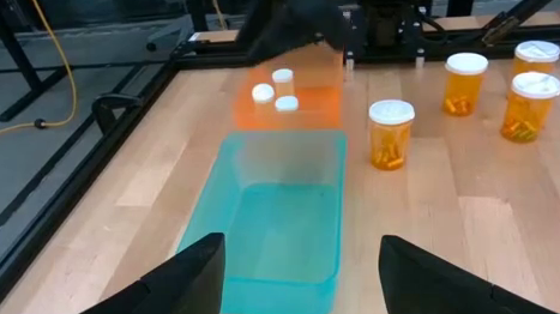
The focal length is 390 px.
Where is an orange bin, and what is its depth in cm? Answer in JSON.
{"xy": [315, 61], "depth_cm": 54.8}
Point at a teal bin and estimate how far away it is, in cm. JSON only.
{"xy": [270, 201], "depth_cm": 42.6}
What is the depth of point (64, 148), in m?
2.145
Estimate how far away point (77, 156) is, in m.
2.089
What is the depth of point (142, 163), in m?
0.514
